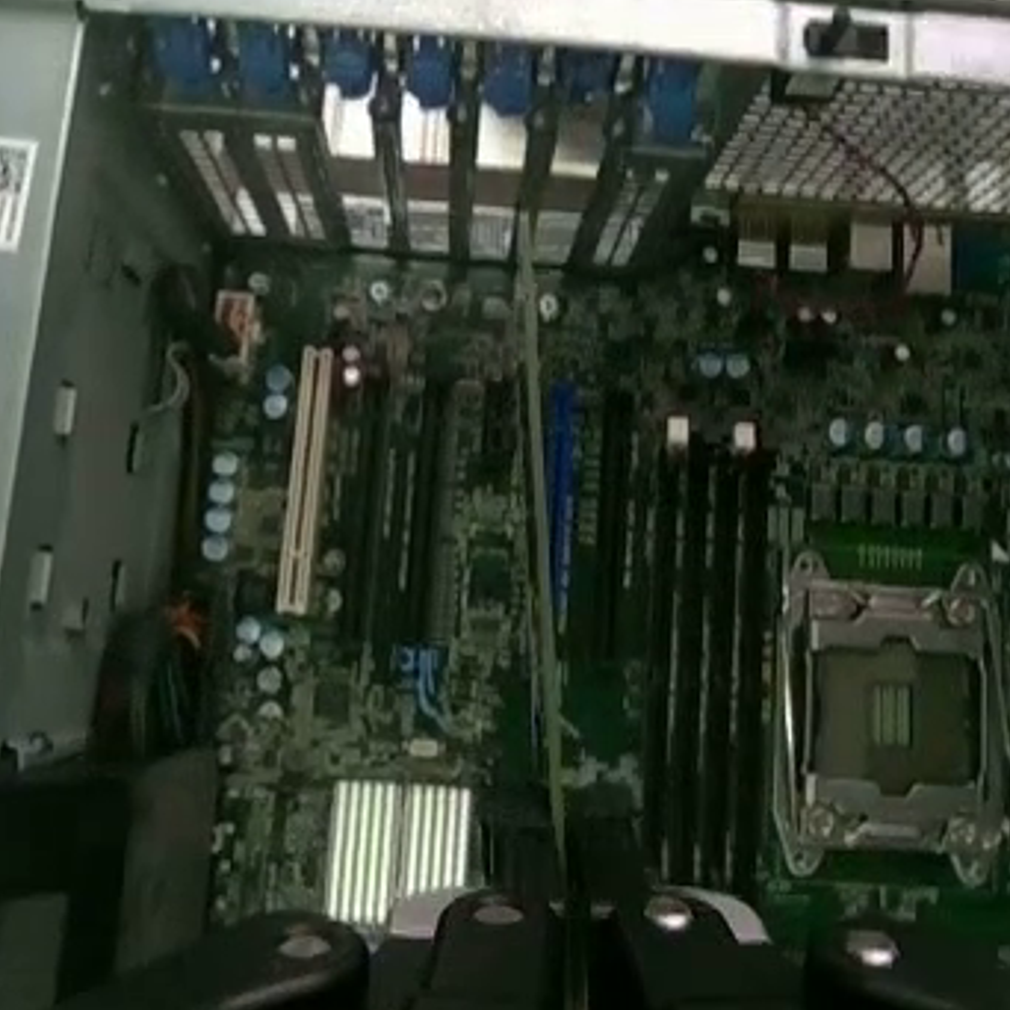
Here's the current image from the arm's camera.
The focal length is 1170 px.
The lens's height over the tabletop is 39.3 centimeters.
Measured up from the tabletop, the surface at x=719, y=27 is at 16.0 centimeters.
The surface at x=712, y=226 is 3.1 centimeters above the tabletop.
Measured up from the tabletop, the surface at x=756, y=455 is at 1.8 centimeters.
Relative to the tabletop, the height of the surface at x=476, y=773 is 0.0 centimeters.
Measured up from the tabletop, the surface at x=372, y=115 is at 11.8 centimeters.
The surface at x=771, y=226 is 3.3 centimeters above the tabletop.
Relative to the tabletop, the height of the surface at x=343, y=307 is 1.8 centimeters.
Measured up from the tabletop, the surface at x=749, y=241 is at 2.6 centimeters.
